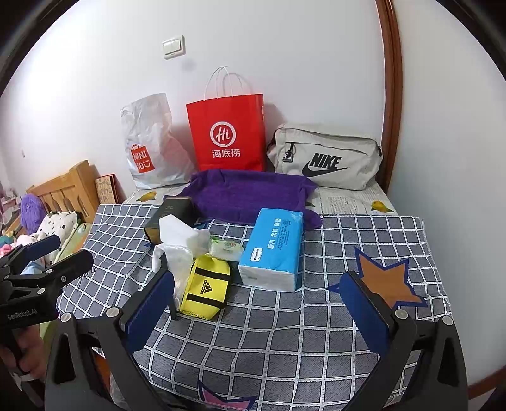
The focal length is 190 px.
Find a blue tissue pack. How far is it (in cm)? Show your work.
Position in the image: (273, 248)
Opposite edges: (245, 247), (300, 251)
Size in the image = √((300 - 245)² + (251 - 247)²) = 55 px
Physical size ≈ 8.9 cm
Depth = focal length · physical size / size in the image = 190 · 8.9 / 55 = 30.7 cm
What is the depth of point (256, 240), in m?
0.328
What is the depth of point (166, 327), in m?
0.251
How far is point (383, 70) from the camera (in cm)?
45.9
